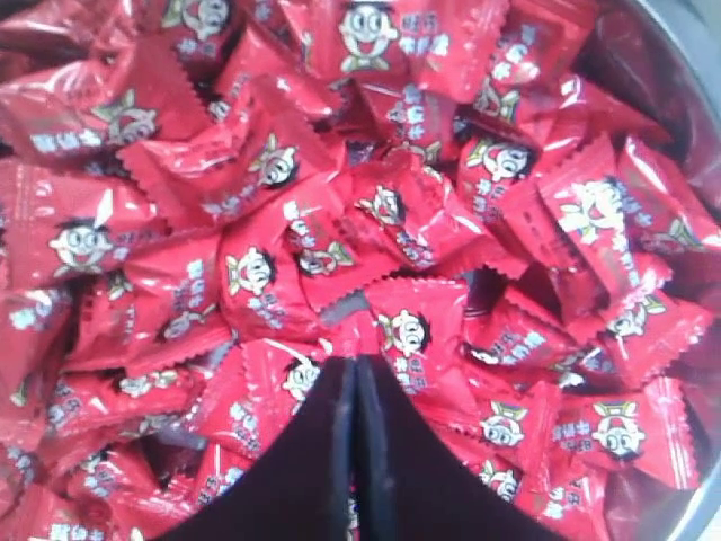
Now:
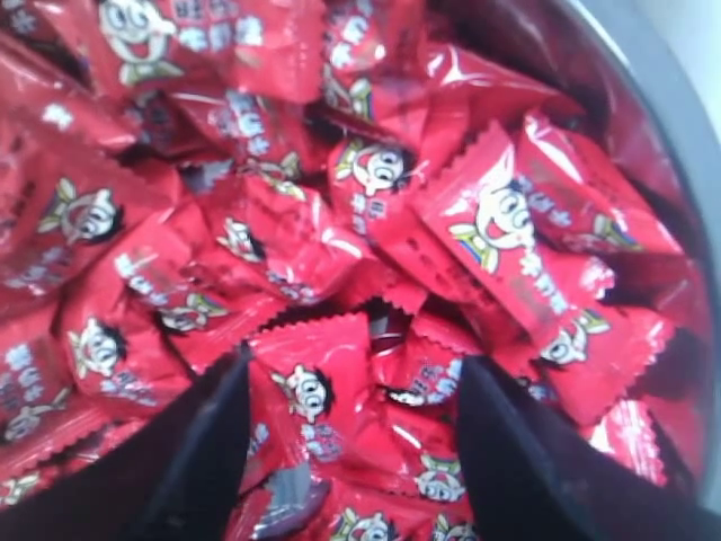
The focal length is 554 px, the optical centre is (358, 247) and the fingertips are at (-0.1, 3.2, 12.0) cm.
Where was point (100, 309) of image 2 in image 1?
[263, 241]
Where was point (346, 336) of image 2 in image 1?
[448, 294]
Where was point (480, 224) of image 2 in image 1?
[585, 207]
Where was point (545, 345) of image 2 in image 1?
[613, 318]
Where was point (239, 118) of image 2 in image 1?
[408, 109]
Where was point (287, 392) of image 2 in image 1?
[388, 331]
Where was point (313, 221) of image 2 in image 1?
[443, 198]
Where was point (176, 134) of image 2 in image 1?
[346, 115]
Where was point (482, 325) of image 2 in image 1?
[568, 293]
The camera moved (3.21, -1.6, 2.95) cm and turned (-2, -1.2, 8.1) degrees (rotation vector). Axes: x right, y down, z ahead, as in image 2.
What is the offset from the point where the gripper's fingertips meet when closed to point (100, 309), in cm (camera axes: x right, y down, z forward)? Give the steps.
Same point in image 1: (263, 241)
Lens distortion: small
With the camera's turn undone = (263, 241) rotated by (2, 1.2, -8.1) degrees = (274, 234)
Shift in x = 274 − 100 = 174 px
Pixels from centre = 274 − 358 = -84 px
Depth = (focal length × move right − pixels from centre × move ahead) / shift = (554 × 3.21 − (-84) × 2.95) / 174 = (1778.34 − (-247.8)) / 174 = 2026.14 / 174 = 11.6 cm
Right of the camera = (x − centre x) × depth / focal length = (100 − 358) × 11.6 / 554 = -5.4 cm
Down from the camera = (y − centre y) × depth / focal length = (309 − 247) × 11.6 / 554 = 1.3 cm
From the fingertips = (right, down, depth) − fingertips = (-5.4, 1.3, 11.6) − (-0.1, 3.2, 12.0) = (-5.3, -1.9, -0.4) cm
Between the fingers? no
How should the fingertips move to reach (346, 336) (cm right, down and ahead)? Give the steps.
Same point in image 1: (448, 294)
Lens distortion: small
With the camera's turn undone = (448, 294) rotated by (2, 1.2, -8.1) degrees = (464, 261)
Shift in x = 464 − 346 = 118 px
Pixels from centre = 464 − 358 = 106 px
Depth = (focal length × move right − pixels from centre × move ahead) / shift = (554 × 3.21 − 106 × 2.95) / 118 = (1778.34 − 312.7) / 118 = 1465.64 / 118 = 12.4 cm
Right of the camera = (x − centre x) × depth / focal length = (346 − 358) × 12.4 / 554 = -0.3 cm
Down from the camera = (y − centre y) × depth / focal length = (336 − 247) × 12.4 / 554 = 2.0 cm
From the fingertips = (right, down, depth) − fingertips = (-0.3, 2.0, 12.4) − (-0.1, 3.2, 12.0) = (-0.2, -1.2, 0.4) cm
Between the fingers? maybe
